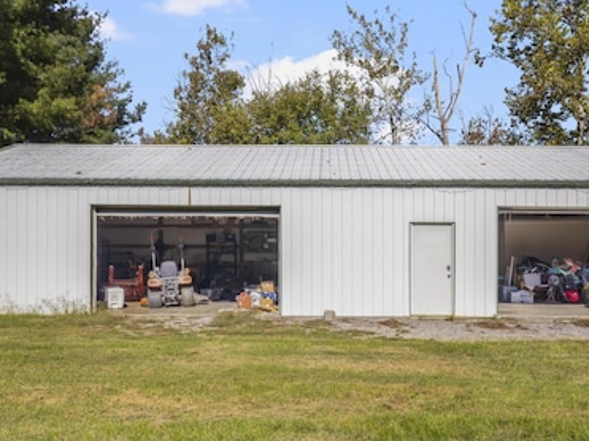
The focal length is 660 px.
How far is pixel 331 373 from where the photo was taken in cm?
739

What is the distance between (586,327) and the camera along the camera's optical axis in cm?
1177

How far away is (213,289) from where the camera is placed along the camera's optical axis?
17943 mm

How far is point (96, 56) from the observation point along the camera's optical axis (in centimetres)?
2533

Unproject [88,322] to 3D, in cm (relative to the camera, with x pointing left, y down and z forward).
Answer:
(378, 190, 1247)

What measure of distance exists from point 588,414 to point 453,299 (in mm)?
8115

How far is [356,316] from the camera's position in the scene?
1341cm

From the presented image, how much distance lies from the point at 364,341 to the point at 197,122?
24.7 metres

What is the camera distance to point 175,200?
14.0 m

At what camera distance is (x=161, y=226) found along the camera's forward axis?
20.1 metres

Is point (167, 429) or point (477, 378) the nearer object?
point (167, 429)

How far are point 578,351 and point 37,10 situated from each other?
20.3 meters

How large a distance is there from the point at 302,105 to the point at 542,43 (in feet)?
34.7

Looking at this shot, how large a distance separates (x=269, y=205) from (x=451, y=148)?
6.28 meters

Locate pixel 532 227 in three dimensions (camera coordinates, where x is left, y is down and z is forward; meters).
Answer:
(-7.71, 0.23, 20.66)

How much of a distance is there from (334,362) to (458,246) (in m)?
6.14

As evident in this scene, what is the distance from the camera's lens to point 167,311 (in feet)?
47.9

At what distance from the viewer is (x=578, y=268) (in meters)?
17.7

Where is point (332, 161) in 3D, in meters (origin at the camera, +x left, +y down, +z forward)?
(-0.96, -1.45, 16.19)

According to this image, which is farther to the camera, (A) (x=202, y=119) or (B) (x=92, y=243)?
(A) (x=202, y=119)

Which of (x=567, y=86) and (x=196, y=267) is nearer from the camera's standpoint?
(x=196, y=267)

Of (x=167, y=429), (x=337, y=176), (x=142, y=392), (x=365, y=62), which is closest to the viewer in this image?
(x=167, y=429)

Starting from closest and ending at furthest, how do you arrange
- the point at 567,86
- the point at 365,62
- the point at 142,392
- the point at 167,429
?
the point at 167,429 < the point at 142,392 < the point at 567,86 < the point at 365,62
